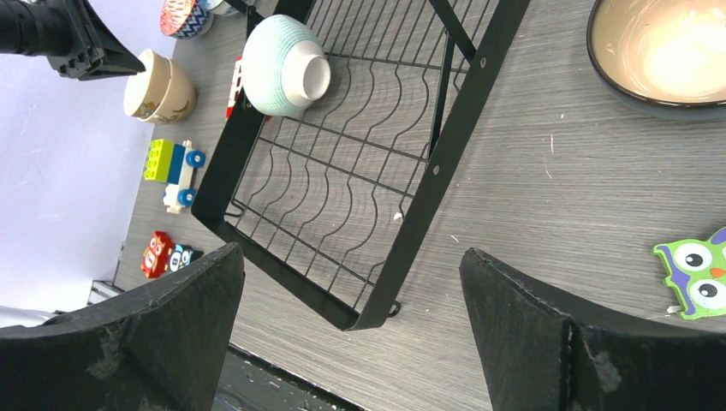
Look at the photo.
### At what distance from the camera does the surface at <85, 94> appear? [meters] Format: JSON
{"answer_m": 0.703}

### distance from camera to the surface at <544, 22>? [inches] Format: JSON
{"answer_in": 12.9}

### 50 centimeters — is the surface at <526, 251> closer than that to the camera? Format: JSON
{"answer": true}

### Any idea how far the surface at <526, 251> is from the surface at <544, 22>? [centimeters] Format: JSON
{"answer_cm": 20.5}

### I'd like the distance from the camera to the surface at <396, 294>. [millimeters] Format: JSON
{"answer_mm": 338}

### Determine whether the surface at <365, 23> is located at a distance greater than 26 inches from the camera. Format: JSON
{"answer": false}

